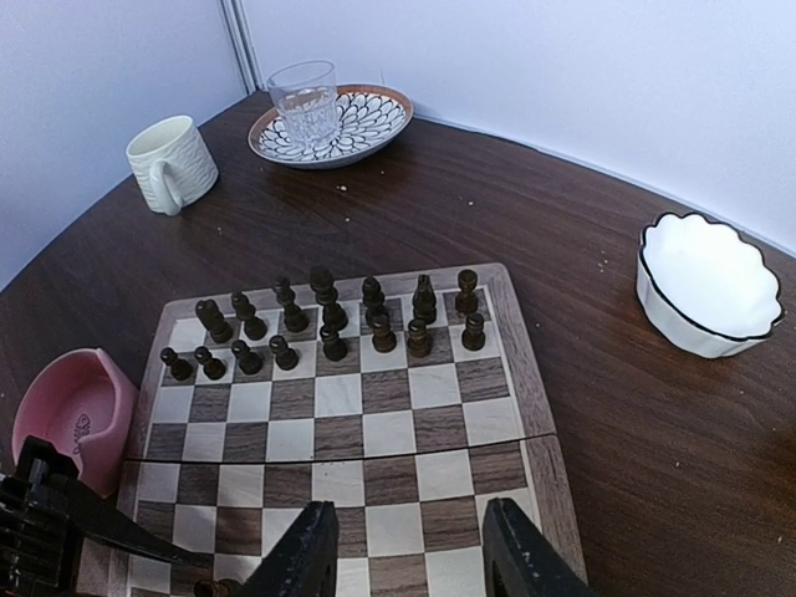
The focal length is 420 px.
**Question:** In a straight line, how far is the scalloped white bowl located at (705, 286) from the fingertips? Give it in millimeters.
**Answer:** 351 millimeters.

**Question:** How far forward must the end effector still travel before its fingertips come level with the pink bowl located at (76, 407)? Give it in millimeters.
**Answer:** 154 millimeters.

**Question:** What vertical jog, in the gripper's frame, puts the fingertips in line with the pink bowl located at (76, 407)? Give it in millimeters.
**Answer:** 113 millimeters down.

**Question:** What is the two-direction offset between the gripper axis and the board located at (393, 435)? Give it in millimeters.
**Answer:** 8 millimeters to the left; 86 millimeters down.

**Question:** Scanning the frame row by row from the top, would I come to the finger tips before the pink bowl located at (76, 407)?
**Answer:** No.

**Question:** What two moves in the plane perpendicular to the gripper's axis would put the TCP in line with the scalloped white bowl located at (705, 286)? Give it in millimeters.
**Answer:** 267 millimeters to the right; 30 millimeters down.

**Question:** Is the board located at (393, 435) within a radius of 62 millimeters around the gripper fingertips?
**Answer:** No.

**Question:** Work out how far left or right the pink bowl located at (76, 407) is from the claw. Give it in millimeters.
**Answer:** 285 millimeters to the left.

